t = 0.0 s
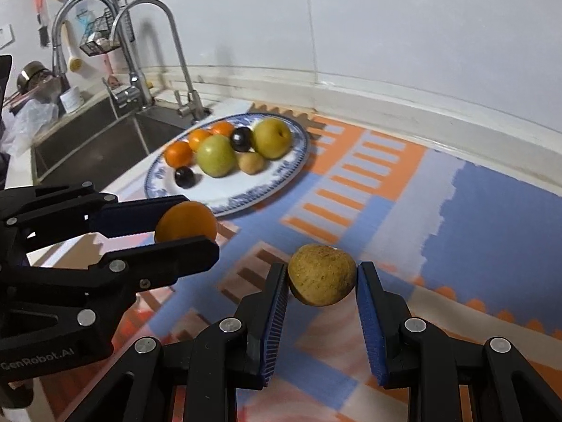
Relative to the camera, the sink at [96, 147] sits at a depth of 51.1 centimetres.
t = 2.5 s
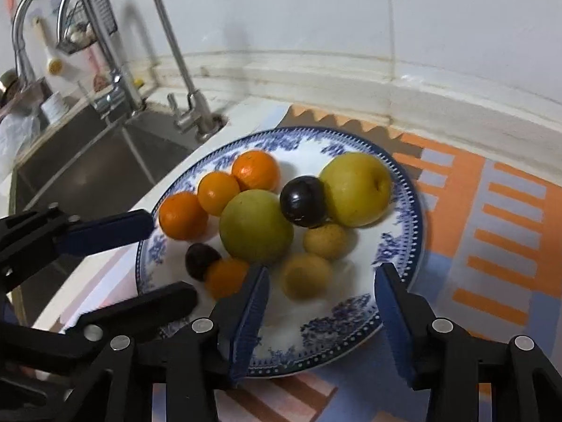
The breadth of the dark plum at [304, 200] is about 2.8 centimetres.
